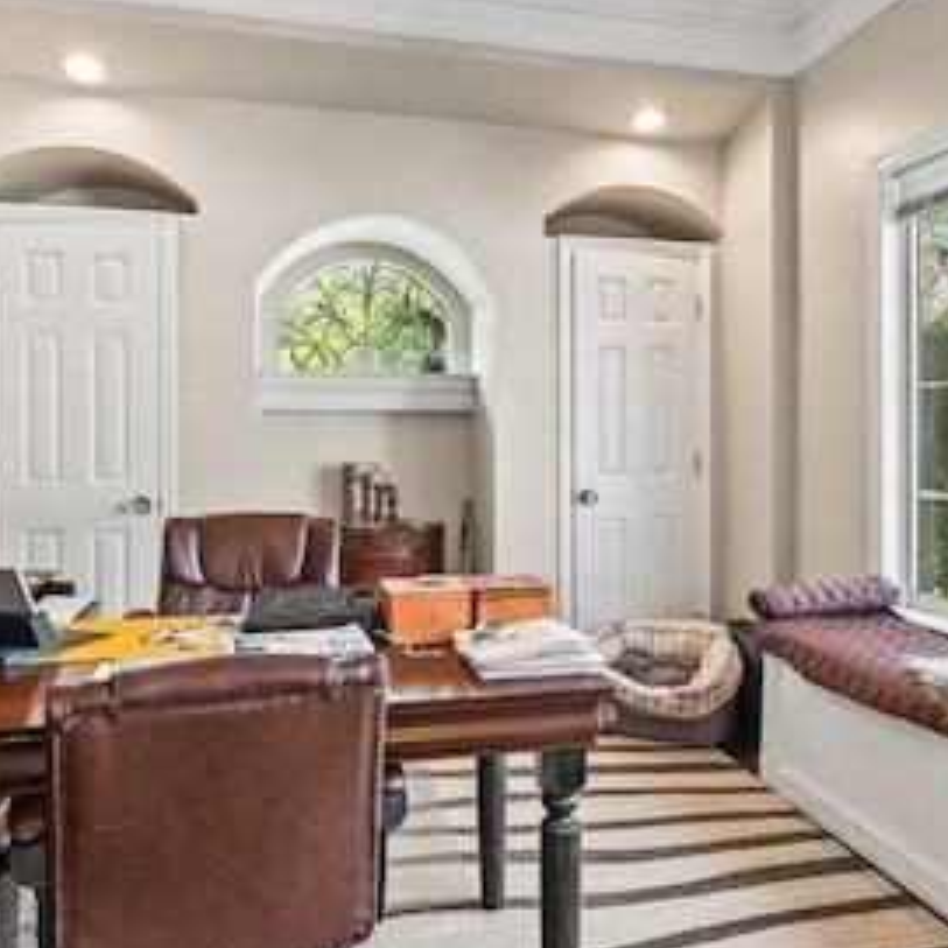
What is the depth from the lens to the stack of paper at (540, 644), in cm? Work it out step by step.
Edges: (454, 649), (599, 643)
Real size across the line of sight ≈ 27.7 cm
Size in the image = √((599 − 454)² + (649 − 643)²) = 145 px
Focal length ≈ 1040 px
Depth = focal length × real size / size in the image = 1040 × 27.7 / 145 = 198.7 cm
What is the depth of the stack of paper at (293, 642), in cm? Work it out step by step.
Edges: (230, 648), (370, 638)
Real size across the line of sight ≈ 27.8 cm
Size in the image = √((370 − 230)² + (648 − 638)²) = 140 px
Depth = focal length × real size / size in the image = 1040 × 27.8 / 140 = 206.5 cm
